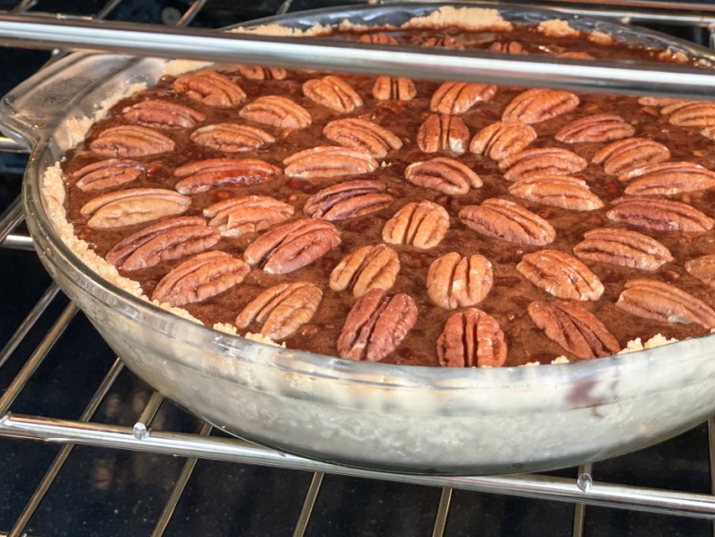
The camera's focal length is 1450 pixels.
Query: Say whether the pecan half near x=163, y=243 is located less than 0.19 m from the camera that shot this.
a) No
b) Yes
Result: a
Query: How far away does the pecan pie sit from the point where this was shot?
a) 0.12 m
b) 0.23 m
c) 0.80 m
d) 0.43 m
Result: d
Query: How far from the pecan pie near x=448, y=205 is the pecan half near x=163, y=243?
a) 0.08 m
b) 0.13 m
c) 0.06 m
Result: a
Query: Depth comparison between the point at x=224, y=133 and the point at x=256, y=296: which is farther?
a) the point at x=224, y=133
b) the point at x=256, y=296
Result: a
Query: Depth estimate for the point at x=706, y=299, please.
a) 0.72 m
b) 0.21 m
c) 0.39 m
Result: c
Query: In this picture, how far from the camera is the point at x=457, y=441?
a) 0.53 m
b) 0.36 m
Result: b
